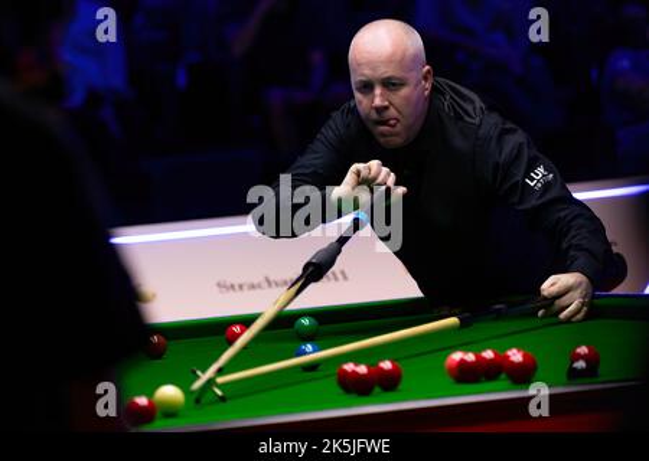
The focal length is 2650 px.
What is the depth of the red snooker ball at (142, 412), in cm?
609.8
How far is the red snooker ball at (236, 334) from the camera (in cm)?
834.8
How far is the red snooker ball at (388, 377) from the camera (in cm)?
649.6
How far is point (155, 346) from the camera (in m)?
7.887
